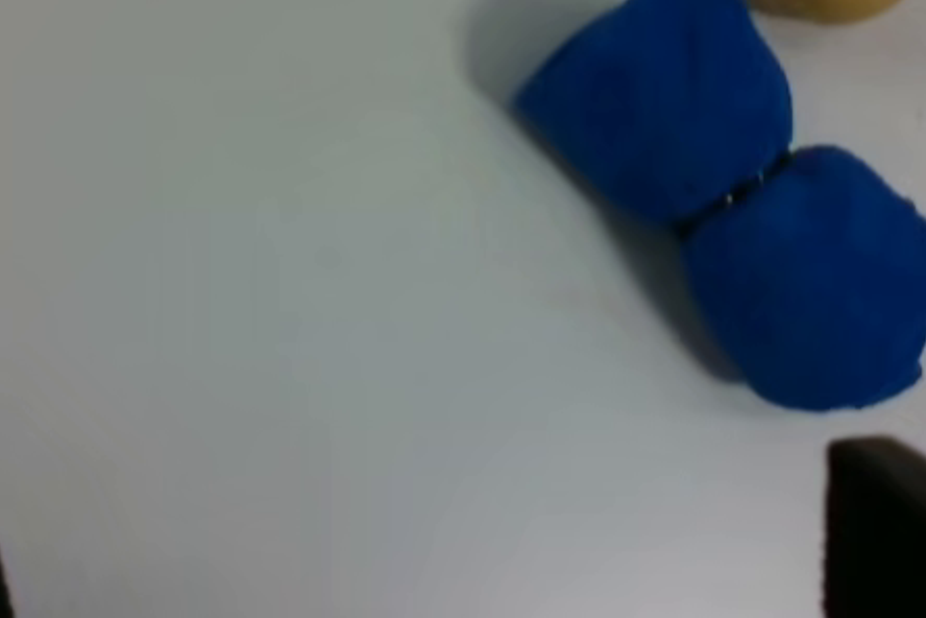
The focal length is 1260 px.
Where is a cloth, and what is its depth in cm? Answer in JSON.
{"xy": [818, 270], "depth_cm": 38.6}
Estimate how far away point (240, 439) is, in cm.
39.2
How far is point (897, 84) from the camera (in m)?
0.467
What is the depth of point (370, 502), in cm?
39.8
